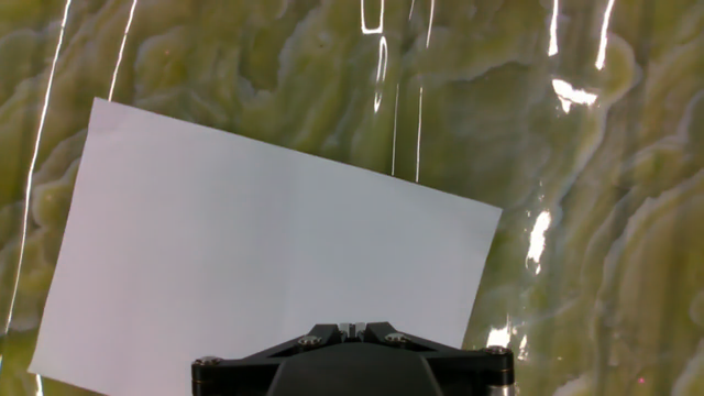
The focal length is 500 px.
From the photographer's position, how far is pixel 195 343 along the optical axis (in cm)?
36.3

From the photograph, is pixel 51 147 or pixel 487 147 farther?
pixel 51 147

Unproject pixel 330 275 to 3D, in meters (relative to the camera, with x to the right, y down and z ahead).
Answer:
(-0.018, 0.050, 0.352)

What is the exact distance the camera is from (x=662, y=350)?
338 mm

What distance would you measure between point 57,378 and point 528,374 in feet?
1.129

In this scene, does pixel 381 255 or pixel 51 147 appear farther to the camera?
pixel 51 147

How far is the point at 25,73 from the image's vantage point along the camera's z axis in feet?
1.242

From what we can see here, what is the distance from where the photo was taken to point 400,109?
35.0 centimetres

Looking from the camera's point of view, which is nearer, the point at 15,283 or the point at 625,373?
the point at 625,373

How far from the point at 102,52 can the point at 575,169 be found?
13.88 inches

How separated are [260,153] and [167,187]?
0.073m

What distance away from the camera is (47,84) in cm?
37.7

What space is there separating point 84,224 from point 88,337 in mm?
83

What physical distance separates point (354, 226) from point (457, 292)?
8.4 cm

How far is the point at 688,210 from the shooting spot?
1.101 ft

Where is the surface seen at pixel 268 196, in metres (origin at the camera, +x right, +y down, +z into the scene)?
(-0.063, -0.006, 0.357)

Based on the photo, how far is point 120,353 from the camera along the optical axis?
0.368 metres

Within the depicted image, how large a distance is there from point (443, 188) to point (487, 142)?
0.044m

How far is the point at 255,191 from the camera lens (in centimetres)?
35.8

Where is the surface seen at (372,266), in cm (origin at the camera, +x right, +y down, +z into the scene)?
(1.1, 4.3, 35.0)

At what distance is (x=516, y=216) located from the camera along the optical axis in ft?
1.130
